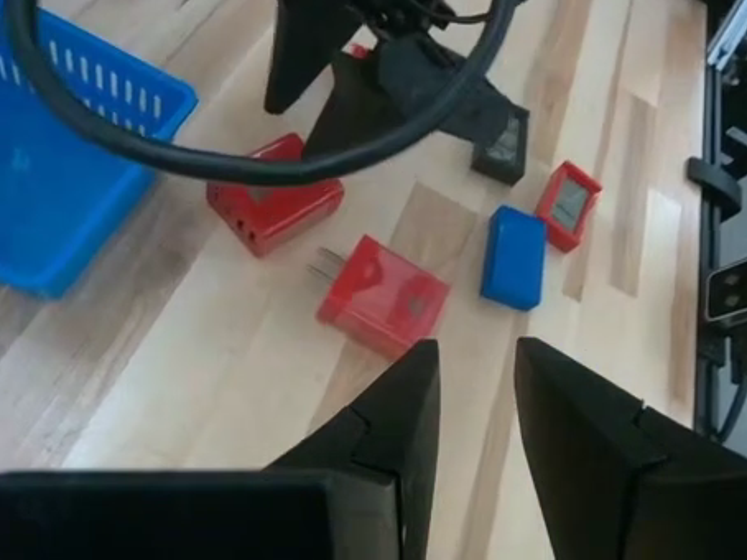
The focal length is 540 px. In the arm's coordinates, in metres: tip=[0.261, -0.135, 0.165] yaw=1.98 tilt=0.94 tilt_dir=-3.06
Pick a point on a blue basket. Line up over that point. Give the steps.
Blue basket: at (23, 196)
Spot straight below the gripper: (306, 480)
Gap right in the picture ≈ -0.149 m
Gap up in the picture ≈ 0.116 m
Picture right, in the arm's axes = (cos(yaw), sin(yaw)) = (cos(1.98), sin(1.98)) = (-0.398, 0.917)
Picture up, in the arm's axes = (-sin(yaw), cos(yaw)) = (-0.917, -0.398)
Move = gap right * picture right + gap up * picture up = -0.149 * (-0.398, 0.917) + 0.116 * (-0.917, -0.398) = (-0.047, -0.183) m
Target = tip + move = (0.261, -0.135) + (-0.047, -0.183) = (0.214, -0.318) m
Length of the move = sqrt((-0.047)^2 + (-0.183)^2) = 0.189 m
Lined up to begin with (within 0.02 m)? 0.189 >= 0.02, so no
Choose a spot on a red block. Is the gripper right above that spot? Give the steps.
Red block: at (385, 302)
Spot straight below the gripper: (306, 480)
Gap right in the picture ≈ 0.026 m
Gap up in the picture ≈ 0.085 m
Picture right, in the arm's axes = (cos(yaw), sin(yaw)) = (cos(1.98), sin(1.98)) = (-0.398, 0.917)
Picture up, in the arm's axes = (-sin(yaw), cos(yaw)) = (-0.917, -0.398)
Move = gap right * picture right + gap up * picture up = 0.026 * (-0.398, 0.917) + 0.085 * (-0.917, -0.398) = (-0.088, -0.010) m
Target = tip + move = (0.261, -0.135) + (-0.088, -0.010) = (0.173, -0.145) m
Length of the move = sqrt((-0.088)^2 + (-0.010)^2) = 0.089 m
Lined up (within 0.02 m)? 0.089 >= 0.02, so no
